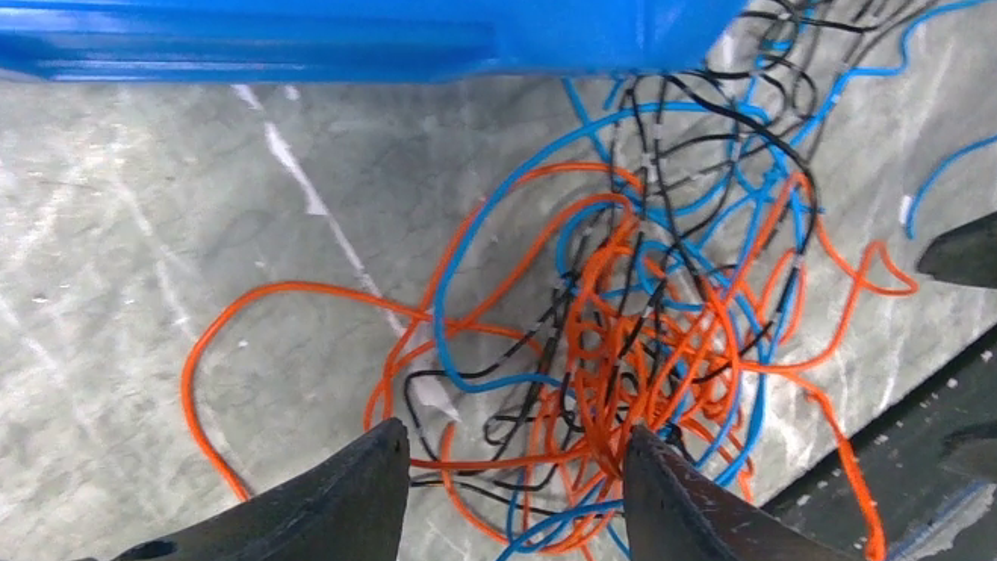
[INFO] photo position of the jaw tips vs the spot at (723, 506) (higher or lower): higher
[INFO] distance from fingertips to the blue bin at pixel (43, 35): 10.6 cm
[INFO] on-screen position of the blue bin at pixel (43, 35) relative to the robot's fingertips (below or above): above
